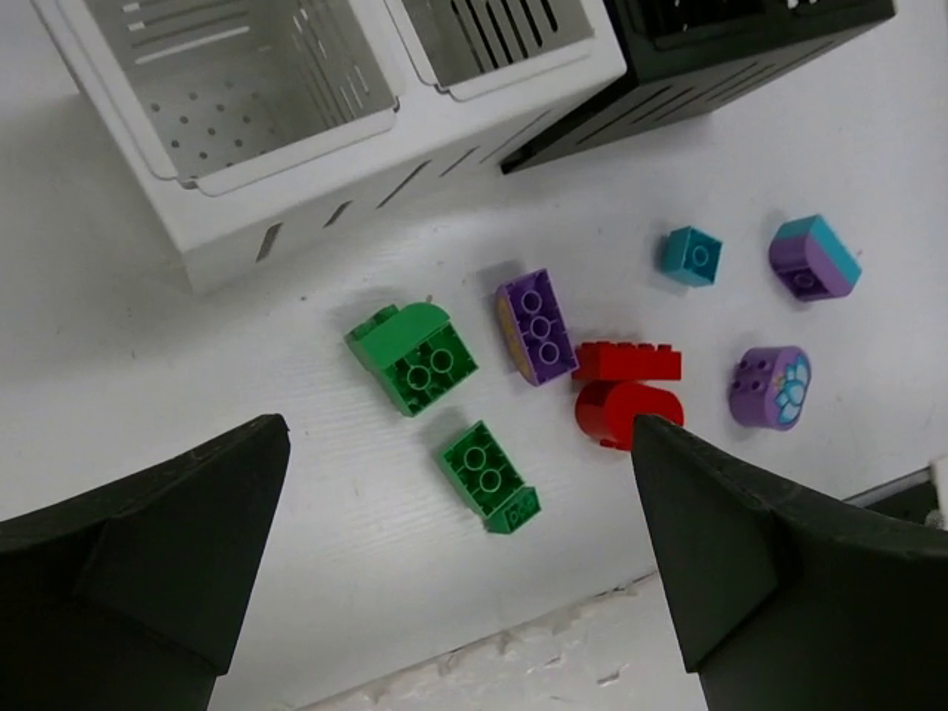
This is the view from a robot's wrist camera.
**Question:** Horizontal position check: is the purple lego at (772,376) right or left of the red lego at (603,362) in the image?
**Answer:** Right.

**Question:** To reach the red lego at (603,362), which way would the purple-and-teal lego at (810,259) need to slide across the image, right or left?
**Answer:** Left.

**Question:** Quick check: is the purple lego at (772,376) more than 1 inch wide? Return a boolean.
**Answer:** True

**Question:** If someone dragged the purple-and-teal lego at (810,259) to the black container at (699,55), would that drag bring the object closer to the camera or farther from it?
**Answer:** Closer.

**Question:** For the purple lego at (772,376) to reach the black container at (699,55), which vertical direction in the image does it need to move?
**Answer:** Up.

